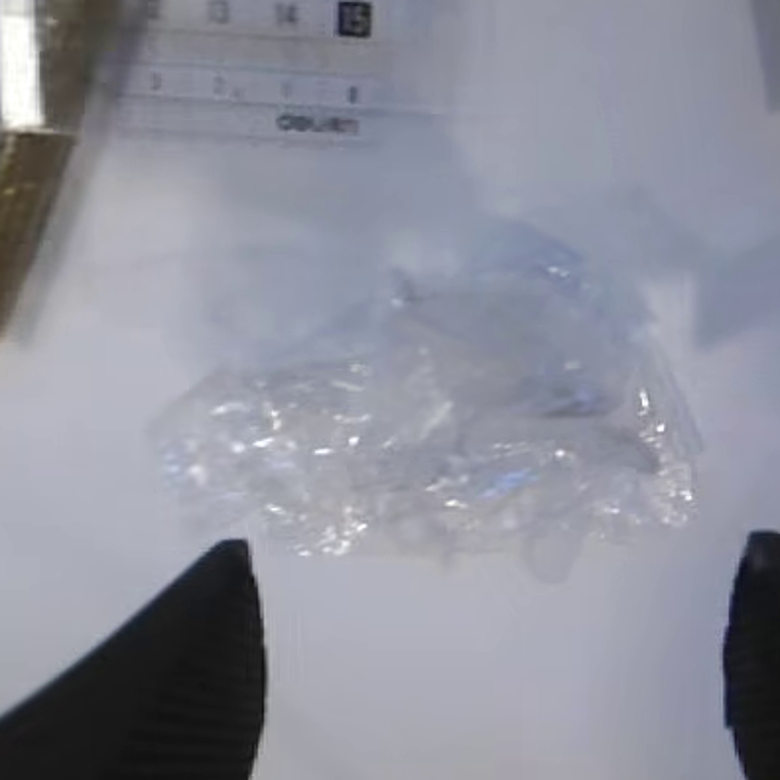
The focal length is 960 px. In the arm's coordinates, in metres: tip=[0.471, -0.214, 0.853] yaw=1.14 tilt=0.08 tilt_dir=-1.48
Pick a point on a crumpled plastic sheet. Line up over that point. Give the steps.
Crumpled plastic sheet: pixel (436, 428)
Spot straight below the gripper: (505, 352)
Error right in the image ≈ -0.014 m
Error up in the image ≈ -0.015 m
Image right, in the arm's axes = (cos(yaw), sin(yaw)) = (cos(1.14), sin(1.14)) = (0.418, 0.909)
Image up, in the arm's axes = (-sin(yaw), cos(yaw)) = (-0.909, 0.418)
Move = error right * image right + error up * image up = -0.014 * (0.418, 0.909) + (-0.015) * (-0.909, 0.418) = (0.008, -0.019) m
New position = tip + move = (0.471, -0.214) + (0.008, -0.019) = (0.479, -0.233) m
Distance to move = sqrt(0.008^2 + (-0.019)^2) = 0.021 m
Lined up already (within 0.02 m)? 0.021 >= 0.02, so no
